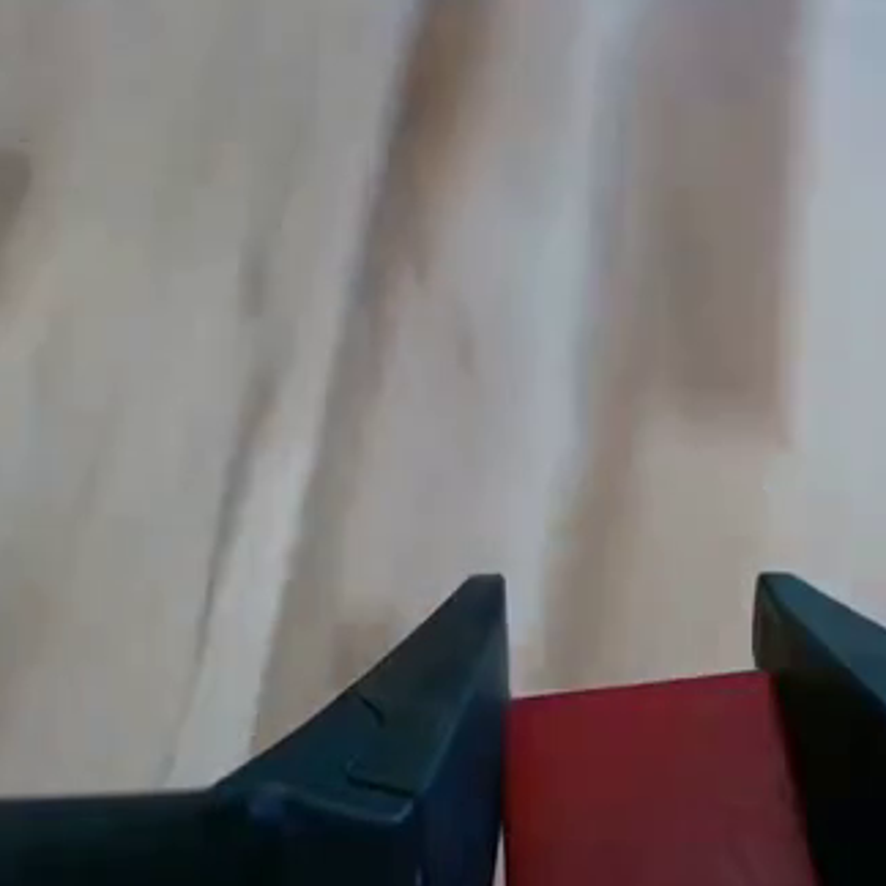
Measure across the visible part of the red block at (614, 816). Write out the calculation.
Real size ≈ 2.6 cm
Endpoints: (507, 820), (802, 811)
Size in the image = √((802 − 507)² + (820 − 811)²) = 295 px
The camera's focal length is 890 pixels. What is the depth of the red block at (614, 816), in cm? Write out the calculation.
Depth = focal length × real size / size in the image = 890 × 2.6 / 295 = 7.8 cm
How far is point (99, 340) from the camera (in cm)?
14.9
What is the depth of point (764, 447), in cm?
17.2
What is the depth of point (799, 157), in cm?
19.1
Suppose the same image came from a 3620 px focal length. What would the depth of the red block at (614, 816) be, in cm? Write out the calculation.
Depth = focal length × real size / size in the image = 3620 × 2.6 / 295 = 31.9 cm
